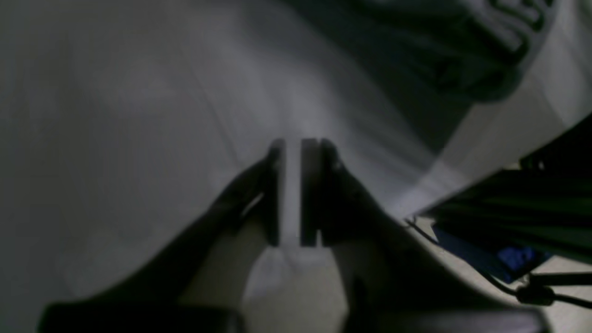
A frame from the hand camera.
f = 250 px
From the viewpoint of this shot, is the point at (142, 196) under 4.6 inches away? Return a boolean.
false

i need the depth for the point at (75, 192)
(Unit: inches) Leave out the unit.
6.8

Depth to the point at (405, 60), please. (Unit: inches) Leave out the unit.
7.2

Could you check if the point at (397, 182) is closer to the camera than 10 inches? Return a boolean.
true

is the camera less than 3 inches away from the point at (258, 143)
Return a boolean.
false

